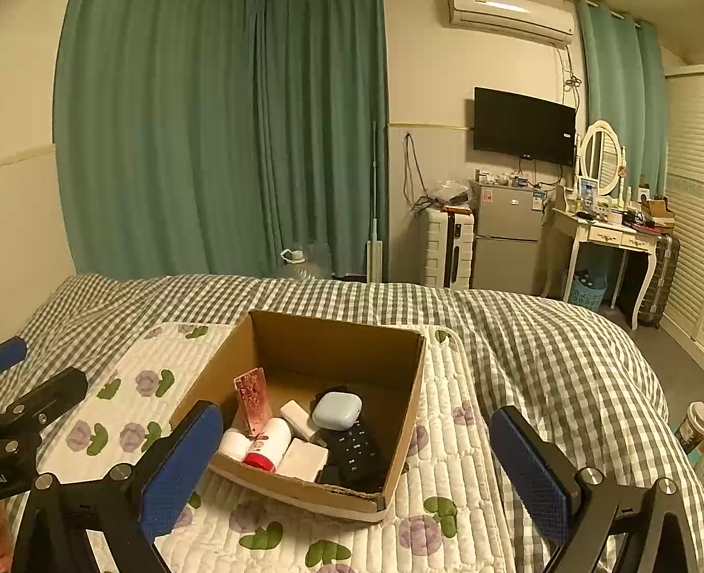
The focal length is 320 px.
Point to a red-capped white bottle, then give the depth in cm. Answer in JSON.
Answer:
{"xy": [267, 444], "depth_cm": 29.8}

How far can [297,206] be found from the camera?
7.467ft

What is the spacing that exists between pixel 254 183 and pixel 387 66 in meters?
1.24

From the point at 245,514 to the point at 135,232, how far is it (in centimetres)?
126.1

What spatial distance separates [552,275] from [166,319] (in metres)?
2.20

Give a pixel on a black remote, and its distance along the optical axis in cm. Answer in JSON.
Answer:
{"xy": [358, 447], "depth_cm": 29.2}

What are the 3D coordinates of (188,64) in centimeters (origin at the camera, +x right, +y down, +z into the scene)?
(-84.2, -117.1, 121.1)

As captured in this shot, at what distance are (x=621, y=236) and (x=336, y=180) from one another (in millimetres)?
1920

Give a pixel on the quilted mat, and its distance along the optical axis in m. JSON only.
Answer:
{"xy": [410, 561], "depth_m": 0.208}

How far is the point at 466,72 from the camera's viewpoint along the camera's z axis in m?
1.67

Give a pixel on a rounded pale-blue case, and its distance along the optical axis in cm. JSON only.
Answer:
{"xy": [337, 410], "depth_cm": 32.3}

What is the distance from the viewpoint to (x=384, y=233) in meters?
2.23

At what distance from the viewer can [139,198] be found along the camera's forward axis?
1.11 m

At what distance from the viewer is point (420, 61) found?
1.72 metres

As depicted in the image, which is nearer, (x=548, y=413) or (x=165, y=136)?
(x=548, y=413)

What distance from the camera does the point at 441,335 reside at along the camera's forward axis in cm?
48.0

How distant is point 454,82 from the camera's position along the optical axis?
172.2 centimetres

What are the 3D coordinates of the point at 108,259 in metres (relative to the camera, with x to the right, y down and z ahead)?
(-0.940, -0.123, 0.976)

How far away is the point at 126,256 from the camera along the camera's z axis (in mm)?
1080

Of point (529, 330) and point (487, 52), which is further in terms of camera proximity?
point (487, 52)

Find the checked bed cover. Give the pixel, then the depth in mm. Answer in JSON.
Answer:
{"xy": [540, 337], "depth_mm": 382}

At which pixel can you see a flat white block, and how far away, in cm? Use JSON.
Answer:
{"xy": [303, 460], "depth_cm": 30.2}

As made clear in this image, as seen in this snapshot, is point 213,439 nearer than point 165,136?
Yes
